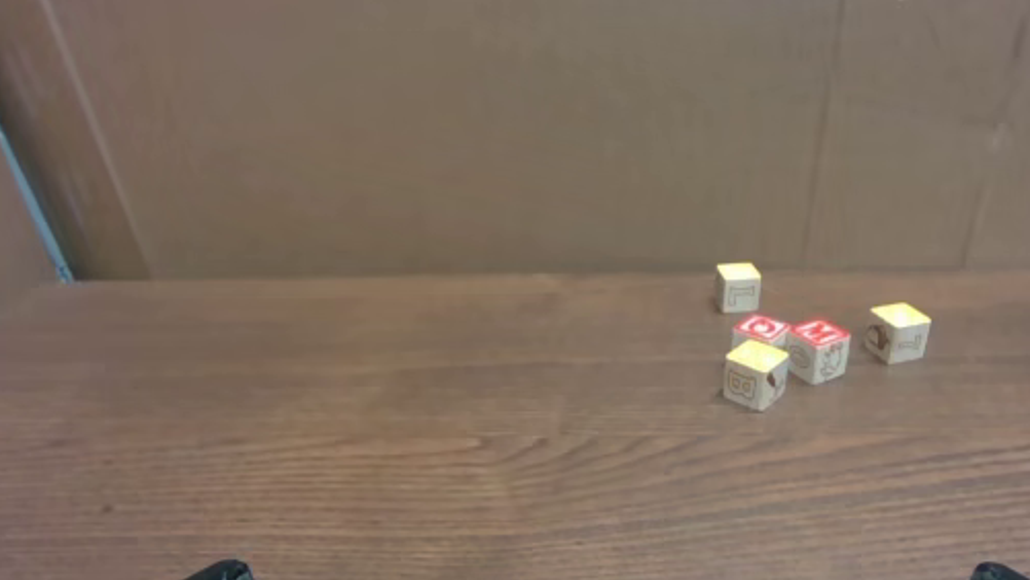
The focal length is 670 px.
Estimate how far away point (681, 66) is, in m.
0.54
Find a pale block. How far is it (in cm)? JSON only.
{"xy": [815, 340], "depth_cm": 43.6}
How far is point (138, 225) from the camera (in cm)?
64.3
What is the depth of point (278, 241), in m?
0.64
